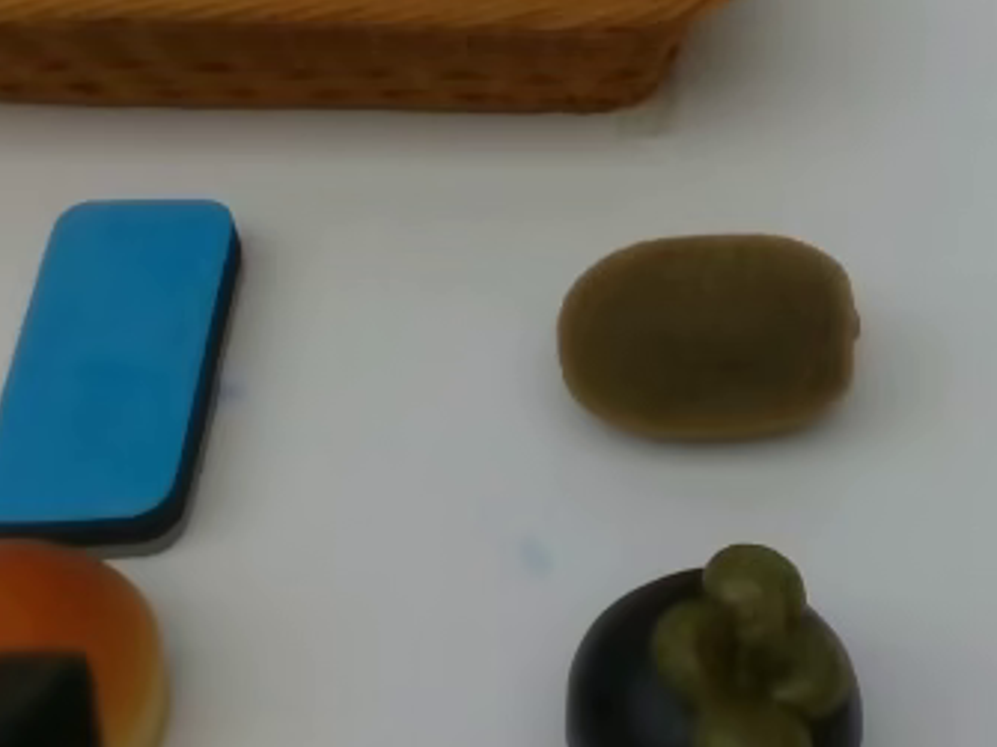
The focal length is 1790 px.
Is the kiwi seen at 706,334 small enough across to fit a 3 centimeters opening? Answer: No.
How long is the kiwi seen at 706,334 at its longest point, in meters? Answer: Approx. 0.076 meters.
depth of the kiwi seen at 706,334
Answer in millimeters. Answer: Approx. 453 millimeters.
